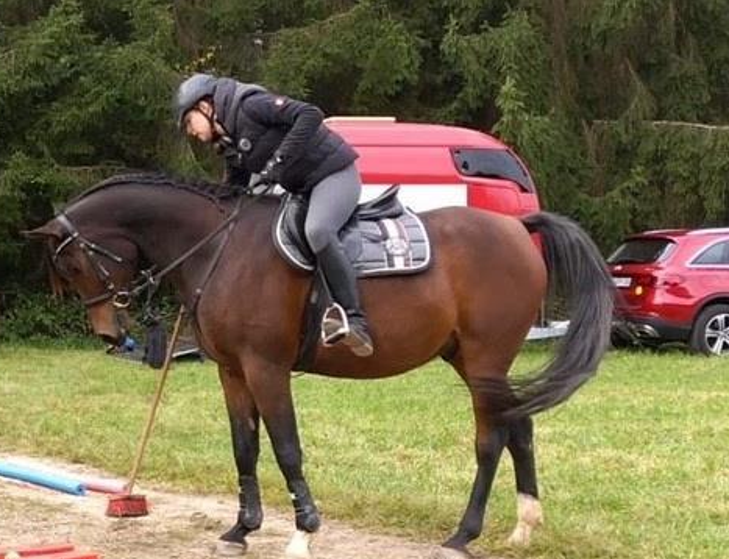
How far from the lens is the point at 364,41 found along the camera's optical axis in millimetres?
21334

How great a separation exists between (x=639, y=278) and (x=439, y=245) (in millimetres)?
10775

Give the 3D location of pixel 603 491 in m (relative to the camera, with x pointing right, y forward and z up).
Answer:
(1.59, 8.45, -1.41)

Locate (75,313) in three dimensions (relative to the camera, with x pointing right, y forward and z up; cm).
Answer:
(-481, 2109, -56)

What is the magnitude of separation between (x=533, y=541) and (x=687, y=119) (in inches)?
710

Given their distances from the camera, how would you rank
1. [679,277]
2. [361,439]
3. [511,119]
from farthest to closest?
[511,119], [679,277], [361,439]

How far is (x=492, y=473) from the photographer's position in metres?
7.17

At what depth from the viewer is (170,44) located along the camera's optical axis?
20477 mm

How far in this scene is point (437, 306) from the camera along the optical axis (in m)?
7.13

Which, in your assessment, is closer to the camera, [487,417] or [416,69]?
[487,417]

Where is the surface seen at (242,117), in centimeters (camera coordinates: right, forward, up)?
(-64, 668, 85)

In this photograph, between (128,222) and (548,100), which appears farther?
(548,100)

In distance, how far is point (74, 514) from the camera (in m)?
7.93

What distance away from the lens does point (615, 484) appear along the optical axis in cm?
865

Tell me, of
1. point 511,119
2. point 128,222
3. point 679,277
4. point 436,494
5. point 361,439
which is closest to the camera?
point 128,222

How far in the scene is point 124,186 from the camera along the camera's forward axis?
23.3 feet

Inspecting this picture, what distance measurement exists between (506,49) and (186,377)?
9102 millimetres

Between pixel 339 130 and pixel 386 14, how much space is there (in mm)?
4344

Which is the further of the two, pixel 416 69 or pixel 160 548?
pixel 416 69

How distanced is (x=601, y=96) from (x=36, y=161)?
1059cm

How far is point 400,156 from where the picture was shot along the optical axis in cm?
1816

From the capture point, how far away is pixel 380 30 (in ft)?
69.8

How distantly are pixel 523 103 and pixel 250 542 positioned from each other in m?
15.0
